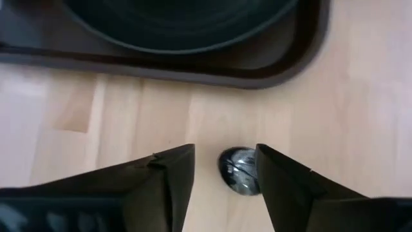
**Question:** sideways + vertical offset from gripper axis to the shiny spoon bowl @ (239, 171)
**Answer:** 1.4 cm right, 4.0 cm down

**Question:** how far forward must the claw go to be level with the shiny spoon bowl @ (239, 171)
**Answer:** 4.4 cm

